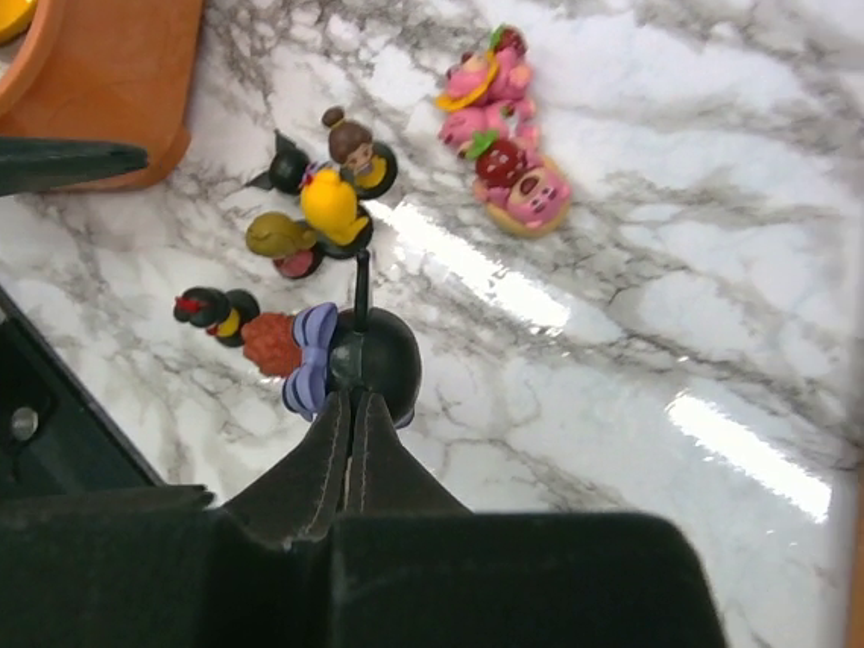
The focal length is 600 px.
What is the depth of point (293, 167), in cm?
43.6
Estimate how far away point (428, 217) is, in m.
0.43
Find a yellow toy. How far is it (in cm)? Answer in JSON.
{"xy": [328, 199], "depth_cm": 39.0}
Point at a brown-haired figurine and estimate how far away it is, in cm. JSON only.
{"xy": [369, 161], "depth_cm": 41.6}
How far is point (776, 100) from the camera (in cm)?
35.9
